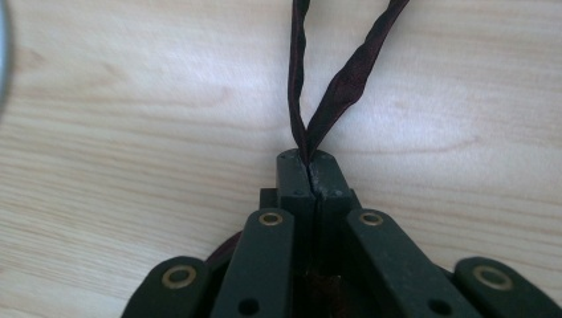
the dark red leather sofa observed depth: not in this picture
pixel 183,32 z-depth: 4.7 inches
